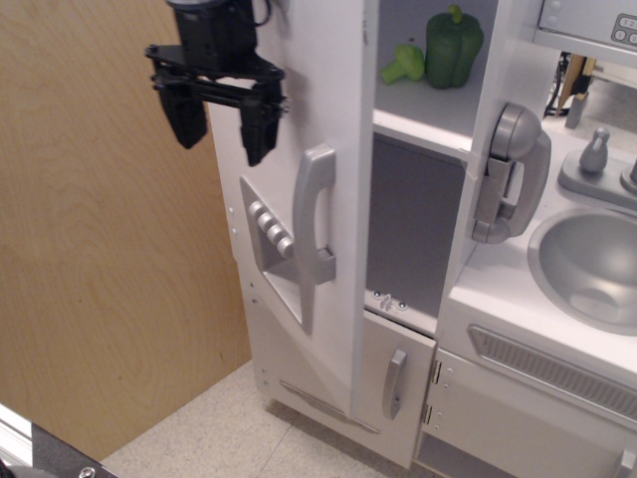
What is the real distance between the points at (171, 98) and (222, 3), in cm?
8.2
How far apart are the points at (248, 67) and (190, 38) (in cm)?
3.8
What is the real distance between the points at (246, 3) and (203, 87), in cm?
6.0
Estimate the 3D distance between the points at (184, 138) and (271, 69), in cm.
9.2
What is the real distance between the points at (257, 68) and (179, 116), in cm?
7.3
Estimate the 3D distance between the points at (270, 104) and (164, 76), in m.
0.080
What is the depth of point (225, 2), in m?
0.351
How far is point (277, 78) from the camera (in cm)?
36.7
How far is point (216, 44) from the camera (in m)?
0.364
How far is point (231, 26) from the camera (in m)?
0.372
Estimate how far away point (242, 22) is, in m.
0.381
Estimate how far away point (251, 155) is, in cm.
40.7
